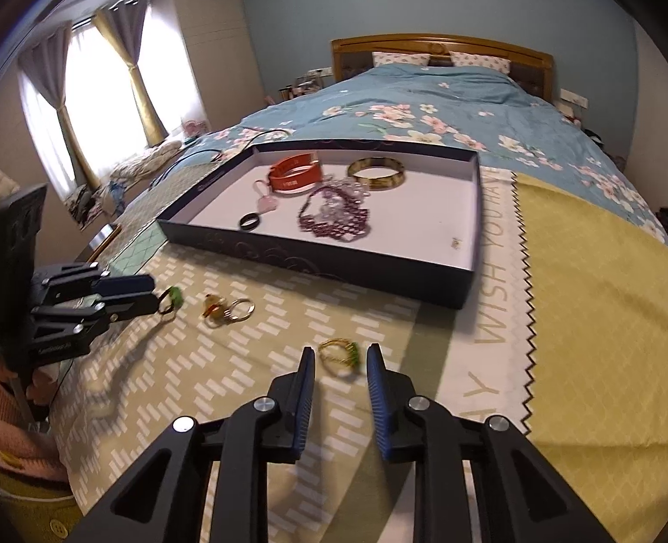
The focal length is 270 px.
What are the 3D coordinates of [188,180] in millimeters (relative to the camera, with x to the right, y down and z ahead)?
(-255, -163, 399)

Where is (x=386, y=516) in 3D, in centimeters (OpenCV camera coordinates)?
(2.2, 10.3, 7.5)

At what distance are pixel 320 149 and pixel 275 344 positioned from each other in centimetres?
25.5

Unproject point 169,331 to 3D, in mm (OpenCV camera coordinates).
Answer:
(-124, 43, 170)

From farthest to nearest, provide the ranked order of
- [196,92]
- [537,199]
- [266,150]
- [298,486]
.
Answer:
1. [196,92]
2. [266,150]
3. [537,199]
4. [298,486]

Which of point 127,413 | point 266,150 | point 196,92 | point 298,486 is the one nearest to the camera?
point 298,486

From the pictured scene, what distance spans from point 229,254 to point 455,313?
0.583 feet

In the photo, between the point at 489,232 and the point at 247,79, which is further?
the point at 247,79

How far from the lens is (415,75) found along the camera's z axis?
1367 millimetres

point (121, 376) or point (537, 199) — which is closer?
point (121, 376)

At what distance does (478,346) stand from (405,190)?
168 millimetres

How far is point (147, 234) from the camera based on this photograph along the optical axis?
0.955ft

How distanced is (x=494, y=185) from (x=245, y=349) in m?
0.28

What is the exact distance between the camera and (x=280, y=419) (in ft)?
0.23

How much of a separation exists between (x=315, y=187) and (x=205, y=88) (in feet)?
8.29

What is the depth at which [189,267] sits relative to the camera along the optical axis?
219 mm

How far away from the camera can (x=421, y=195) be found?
0.23 metres

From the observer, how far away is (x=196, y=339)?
0.16 m

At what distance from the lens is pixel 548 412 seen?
0.09 metres

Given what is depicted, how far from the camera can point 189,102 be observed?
187.9 centimetres

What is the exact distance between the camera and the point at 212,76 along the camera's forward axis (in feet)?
5.96

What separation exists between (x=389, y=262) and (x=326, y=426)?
0.299ft

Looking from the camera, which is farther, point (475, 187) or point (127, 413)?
point (475, 187)
